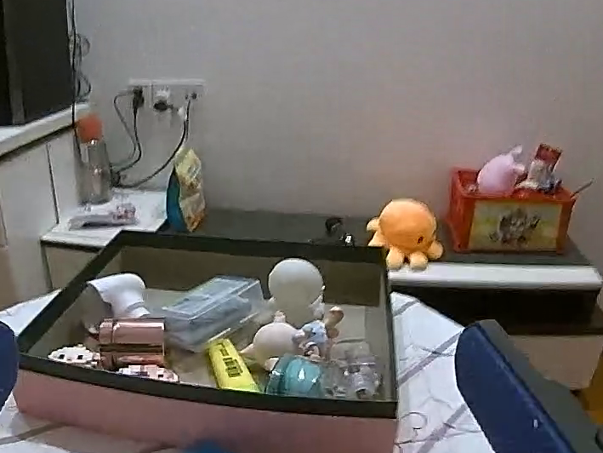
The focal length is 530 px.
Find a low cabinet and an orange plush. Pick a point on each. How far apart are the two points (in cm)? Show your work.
Low cabinet: pixel (497, 272), depth ≈ 113.7 cm
Orange plush: pixel (406, 232), depth ≈ 120.6 cm
Offset across the image ≈ 24.5 cm
Depth offset = 120.6 − 113.7 = 6.9 cm
Straight-line distance = √(offset across the image² + depth offset²) = √(24.5² + 6.9²) = 25.5 cm
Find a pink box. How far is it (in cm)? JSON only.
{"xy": [193, 415], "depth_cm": 31.7}
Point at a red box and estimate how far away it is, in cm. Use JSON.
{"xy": [511, 214], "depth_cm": 121.0}
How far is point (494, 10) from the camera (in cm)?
127.2
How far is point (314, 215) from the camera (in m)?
1.548
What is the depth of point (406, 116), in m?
1.418
